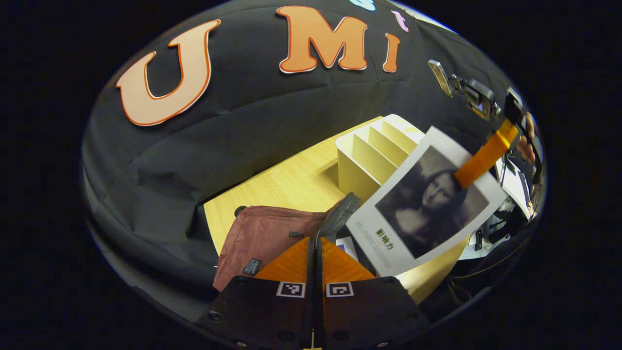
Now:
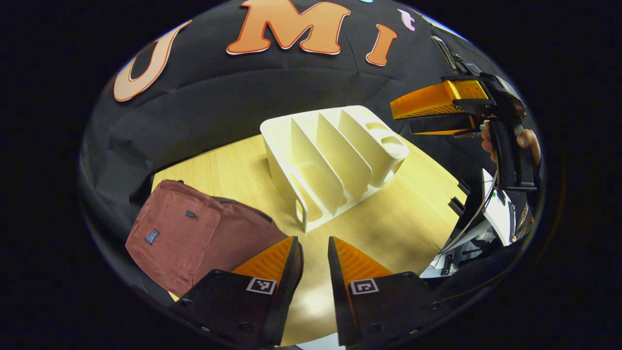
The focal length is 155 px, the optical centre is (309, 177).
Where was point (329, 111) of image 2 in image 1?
[375, 123]
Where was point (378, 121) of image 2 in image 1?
[411, 126]
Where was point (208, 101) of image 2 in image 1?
[264, 122]
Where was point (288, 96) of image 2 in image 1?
[330, 111]
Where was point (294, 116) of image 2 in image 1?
[355, 131]
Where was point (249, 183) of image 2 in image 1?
[322, 194]
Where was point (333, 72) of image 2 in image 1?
[361, 85]
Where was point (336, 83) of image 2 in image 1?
[364, 95]
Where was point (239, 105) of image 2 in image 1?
[293, 124]
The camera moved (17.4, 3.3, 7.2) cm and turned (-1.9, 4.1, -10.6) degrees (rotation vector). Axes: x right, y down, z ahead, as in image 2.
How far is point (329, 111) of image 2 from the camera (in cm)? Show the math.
Same point in image 1: (375, 123)
Lens distortion: too large to triangulate
Depth by eye ≈ 40.9 cm
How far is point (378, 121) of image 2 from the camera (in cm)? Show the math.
Same point in image 1: (411, 126)
Lens distortion: too large to triangulate
Depth by eye ≈ 41.7 cm
